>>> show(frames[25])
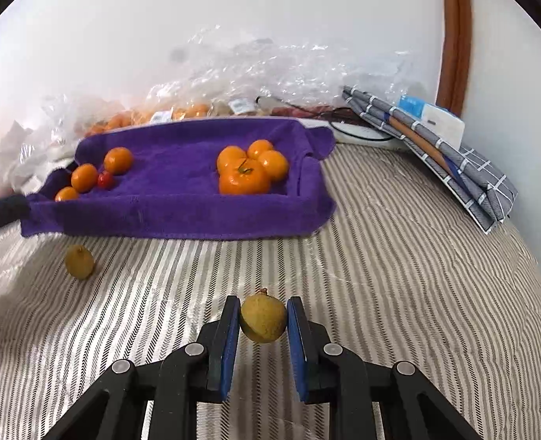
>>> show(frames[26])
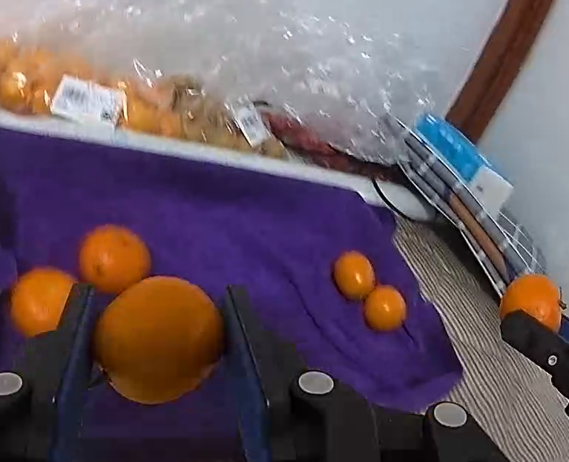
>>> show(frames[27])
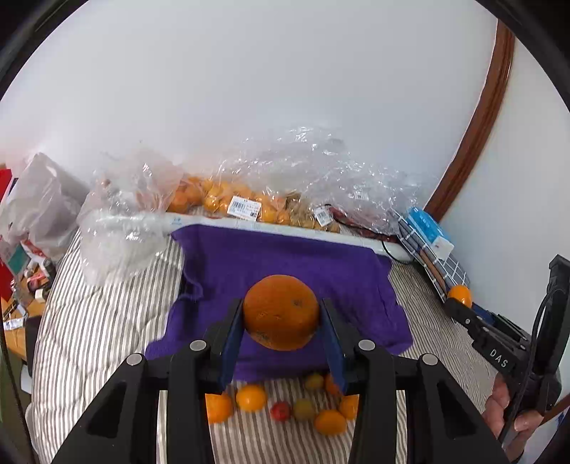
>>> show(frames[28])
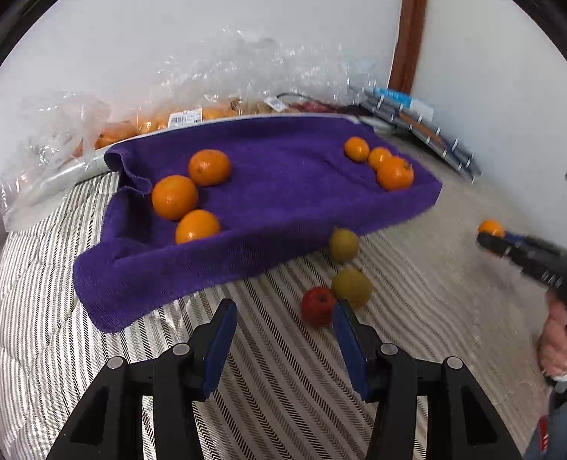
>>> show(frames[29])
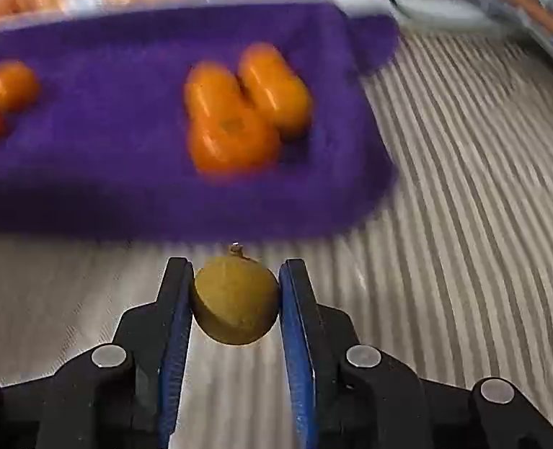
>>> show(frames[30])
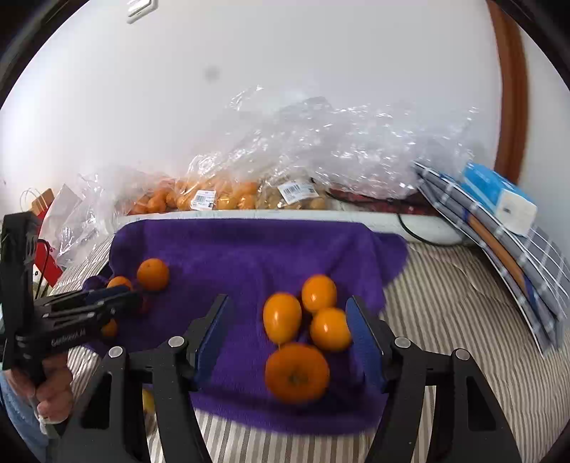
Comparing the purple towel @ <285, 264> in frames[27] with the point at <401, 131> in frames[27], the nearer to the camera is the purple towel @ <285, 264> in frames[27].
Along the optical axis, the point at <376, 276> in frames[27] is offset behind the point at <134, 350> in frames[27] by 0.175 metres.
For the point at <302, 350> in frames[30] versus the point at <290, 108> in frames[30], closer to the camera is the point at <302, 350> in frames[30].
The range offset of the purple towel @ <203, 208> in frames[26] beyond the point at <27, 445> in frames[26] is 0.283 metres.
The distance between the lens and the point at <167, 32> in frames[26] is 0.398 metres.
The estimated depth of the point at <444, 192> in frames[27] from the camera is 0.576 metres.
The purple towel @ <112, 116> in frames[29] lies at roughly 0.272 metres from the camera.
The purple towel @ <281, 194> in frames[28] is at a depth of 0.223 metres.
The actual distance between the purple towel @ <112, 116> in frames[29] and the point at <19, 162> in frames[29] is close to 0.069 metres.
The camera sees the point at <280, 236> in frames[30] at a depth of 0.258 metres.
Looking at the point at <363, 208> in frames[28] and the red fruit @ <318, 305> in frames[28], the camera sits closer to the red fruit @ <318, 305> in frames[28].
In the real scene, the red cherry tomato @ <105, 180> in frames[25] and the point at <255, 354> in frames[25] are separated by 0.260 metres, point to point.
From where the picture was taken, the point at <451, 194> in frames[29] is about 0.221 metres away.
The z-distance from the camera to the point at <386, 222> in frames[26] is 0.449 metres.
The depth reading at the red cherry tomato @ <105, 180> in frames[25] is 0.241 metres.
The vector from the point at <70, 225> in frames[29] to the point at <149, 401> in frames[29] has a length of 0.158 metres.
